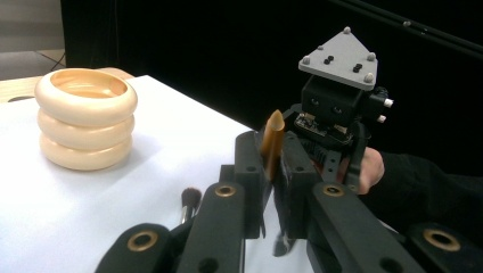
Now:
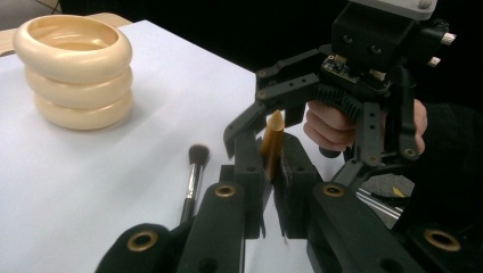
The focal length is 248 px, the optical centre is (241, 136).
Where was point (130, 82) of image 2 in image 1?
[131, 128]
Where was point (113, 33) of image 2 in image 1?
[122, 85]
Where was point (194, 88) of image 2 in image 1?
[188, 136]
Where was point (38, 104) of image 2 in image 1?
[42, 144]
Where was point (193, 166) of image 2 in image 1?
[185, 208]
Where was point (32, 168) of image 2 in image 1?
[26, 205]
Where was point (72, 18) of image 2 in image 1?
[87, 71]
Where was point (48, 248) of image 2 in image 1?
out of view
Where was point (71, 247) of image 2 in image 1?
out of view
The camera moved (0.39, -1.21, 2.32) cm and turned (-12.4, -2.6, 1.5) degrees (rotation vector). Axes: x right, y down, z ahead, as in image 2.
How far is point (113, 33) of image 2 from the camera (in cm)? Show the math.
Same point in image 1: (122, 85)
Lens distortion: small
Corrected for the turn = (122, 85) rotated by (12.4, 2.6, -1.5) degrees = (126, 31)
Shift in x = 126 - 113 = 13 px
Pixels from centre = 126 - 241 = -115 px
Depth = (focal length × move right - pixels from centre × move ahead) / shift = (248 × 0.39 - (-115) × 2.32) / 13 = (96.72 - (-266.8)) / 13 = 363.52 / 13 = 28.0 cm
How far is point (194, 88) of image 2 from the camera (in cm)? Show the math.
Same point in image 1: (188, 136)
Lens distortion: small
Corrected for the turn = (188, 136) rotated by (12.4, 2.6, -1.5) degrees = (198, 83)
Shift in y = 83 - 88 = -5 px, too small to triangulate
Estimated depth ≈ 41.3 cm
